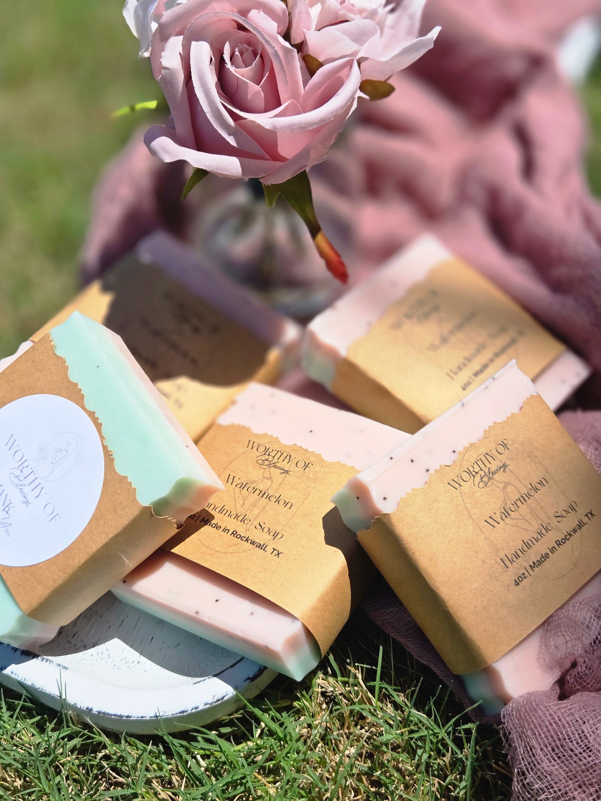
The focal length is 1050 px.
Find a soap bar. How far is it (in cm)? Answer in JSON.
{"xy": [269, 533], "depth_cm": 33.5}
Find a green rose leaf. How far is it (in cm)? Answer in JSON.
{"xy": [309, 219], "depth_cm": 34.1}
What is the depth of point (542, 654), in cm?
32.4
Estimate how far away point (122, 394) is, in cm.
32.8
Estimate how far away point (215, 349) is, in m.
0.392
